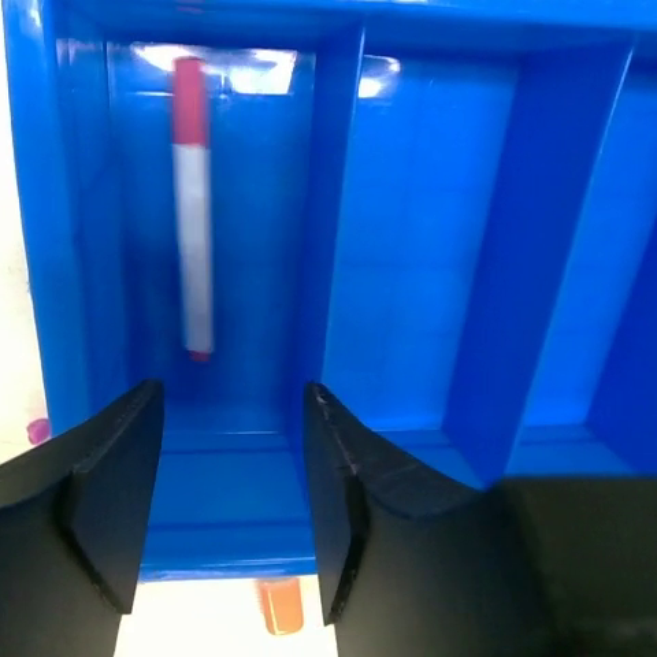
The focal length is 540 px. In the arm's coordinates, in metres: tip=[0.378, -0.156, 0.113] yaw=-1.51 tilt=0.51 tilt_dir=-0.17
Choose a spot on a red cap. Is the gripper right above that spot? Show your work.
Red cap: at (188, 85)
Where the gripper would land: (212, 291)
Error right in the picture ~ -0.007 m
Error up in the picture ~ 0.082 m
Picture right, in the arm's axes = (cos(yaw), sin(yaw)) = (cos(-1.51), sin(-1.51)) = (0.061, -0.998)
Picture up, in the arm's axes = (-sin(yaw), cos(yaw)) = (0.998, 0.061)
Move = error right * picture right + error up * picture up = -0.007 * (0.061, -0.998) + 0.082 * (0.998, 0.061) = (0.081, 0.012) m
Goal = tip + move = (0.378, -0.156) + (0.081, 0.012) = (0.459, -0.144) m
Length of the move = sqrt(0.081**2 + 0.012**2) = 0.082 m
Lined up (within 0.02 m)? 0.082 >= 0.02, so no
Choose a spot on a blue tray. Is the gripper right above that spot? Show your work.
Blue tray: at (456, 181)
Where the gripper would land: (212, 291)
Error right in the picture ~ 0.105 m
Error up in the picture ~ 0.045 m
Picture right, in the arm's axes = (cos(yaw), sin(yaw)) = (cos(-1.51), sin(-1.51)) = (0.061, -0.998)
Picture up, in the arm's axes = (-sin(yaw), cos(yaw)) = (0.998, 0.061)
Move = error right * picture right + error up * picture up = 0.105 * (0.061, -0.998) + 0.045 * (0.998, 0.061) = (0.051, -0.102) m
Goal = tip + move = (0.378, -0.156) + (0.051, -0.102) = (0.429, -0.258) m
Length of the move = sqrt(0.051**2 + (-0.102)**2) = 0.114 m
Lined up (within 0.02 m)? 0.114 >= 0.02, so no
